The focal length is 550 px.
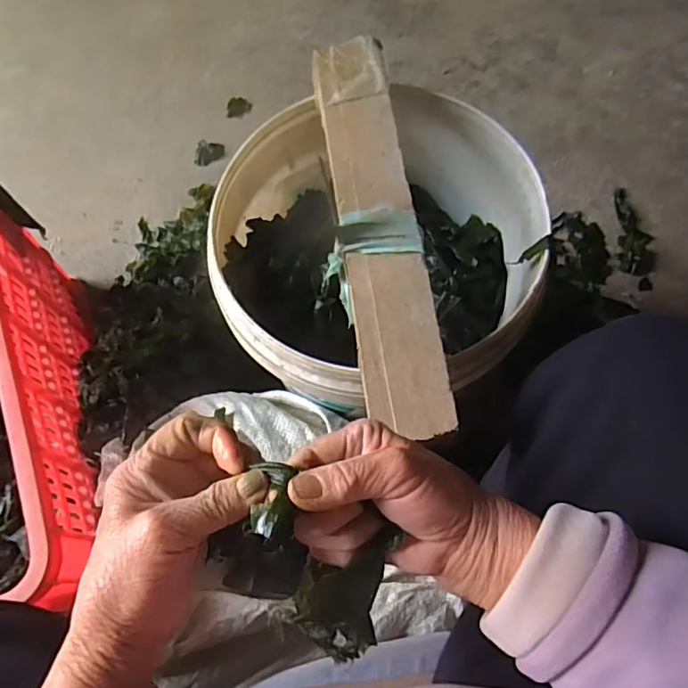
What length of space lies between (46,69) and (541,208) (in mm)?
1061

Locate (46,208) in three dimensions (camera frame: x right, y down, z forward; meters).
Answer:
(-0.512, -0.233, 0.947)

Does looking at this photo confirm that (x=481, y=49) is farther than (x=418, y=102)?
Yes

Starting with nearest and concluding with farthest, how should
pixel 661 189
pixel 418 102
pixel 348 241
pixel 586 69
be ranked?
1. pixel 348 241
2. pixel 418 102
3. pixel 661 189
4. pixel 586 69

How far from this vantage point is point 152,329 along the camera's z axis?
73.8cm

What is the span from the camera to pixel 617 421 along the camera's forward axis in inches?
13.65

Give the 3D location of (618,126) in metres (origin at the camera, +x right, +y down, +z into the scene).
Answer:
(0.496, -0.393, 0.994)

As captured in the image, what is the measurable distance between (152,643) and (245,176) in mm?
425

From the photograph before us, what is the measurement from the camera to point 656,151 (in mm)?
971

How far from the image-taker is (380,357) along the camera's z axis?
15.57 inches

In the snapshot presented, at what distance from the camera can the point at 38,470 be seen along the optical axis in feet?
1.62

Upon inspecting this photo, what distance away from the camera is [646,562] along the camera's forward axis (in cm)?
27.1

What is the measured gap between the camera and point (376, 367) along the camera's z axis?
0.39 meters

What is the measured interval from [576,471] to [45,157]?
3.407ft

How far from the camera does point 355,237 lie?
0.43 meters

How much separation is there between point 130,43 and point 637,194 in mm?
1015

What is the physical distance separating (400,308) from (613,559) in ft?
0.70

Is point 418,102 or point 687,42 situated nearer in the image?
point 418,102

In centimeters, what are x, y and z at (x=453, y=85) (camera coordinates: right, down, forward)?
(20.7, -49.2, 104.4)

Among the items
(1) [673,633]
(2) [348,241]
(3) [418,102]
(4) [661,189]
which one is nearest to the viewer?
(1) [673,633]

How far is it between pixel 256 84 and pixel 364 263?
0.80 m

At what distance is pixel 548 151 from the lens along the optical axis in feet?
3.18

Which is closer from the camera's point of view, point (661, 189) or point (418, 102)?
point (418, 102)
